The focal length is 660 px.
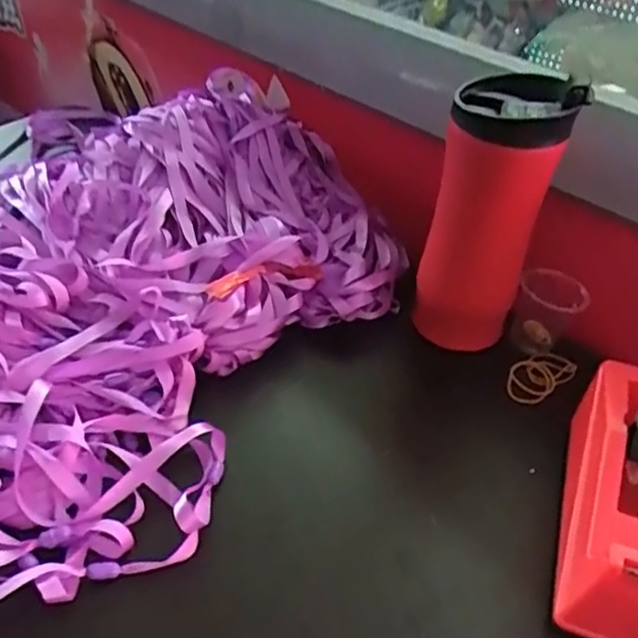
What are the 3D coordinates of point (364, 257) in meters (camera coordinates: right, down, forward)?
(0.036, -0.049, 0.520)

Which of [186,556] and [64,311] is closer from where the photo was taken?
[186,556]

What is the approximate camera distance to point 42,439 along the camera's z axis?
0.374 m

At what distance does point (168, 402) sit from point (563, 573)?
252 mm

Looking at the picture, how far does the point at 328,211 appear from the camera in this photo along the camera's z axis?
0.569 meters

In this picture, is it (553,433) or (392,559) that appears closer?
(392,559)

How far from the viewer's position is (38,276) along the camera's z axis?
18.12 inches

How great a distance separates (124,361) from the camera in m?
0.425

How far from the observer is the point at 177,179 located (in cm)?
54.3

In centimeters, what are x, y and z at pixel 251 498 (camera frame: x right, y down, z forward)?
(-4.2, 11.3, 41.2)

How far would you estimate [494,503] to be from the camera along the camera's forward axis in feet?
1.395

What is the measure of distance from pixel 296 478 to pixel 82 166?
33.4 centimetres

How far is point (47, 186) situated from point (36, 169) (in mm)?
32

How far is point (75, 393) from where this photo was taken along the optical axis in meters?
0.419

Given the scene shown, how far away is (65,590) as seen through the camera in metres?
0.336

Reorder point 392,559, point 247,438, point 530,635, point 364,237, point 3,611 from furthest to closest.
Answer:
point 364,237
point 247,438
point 392,559
point 530,635
point 3,611

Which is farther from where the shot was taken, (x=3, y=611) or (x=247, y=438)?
(x=247, y=438)

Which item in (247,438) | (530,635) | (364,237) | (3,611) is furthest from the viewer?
(364,237)

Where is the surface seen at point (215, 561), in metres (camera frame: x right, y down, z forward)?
(-0.058, 0.136, 0.369)

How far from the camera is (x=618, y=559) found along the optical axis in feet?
1.005

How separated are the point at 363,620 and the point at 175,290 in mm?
257

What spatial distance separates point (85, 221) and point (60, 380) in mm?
155

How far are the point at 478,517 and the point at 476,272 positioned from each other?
0.167 meters
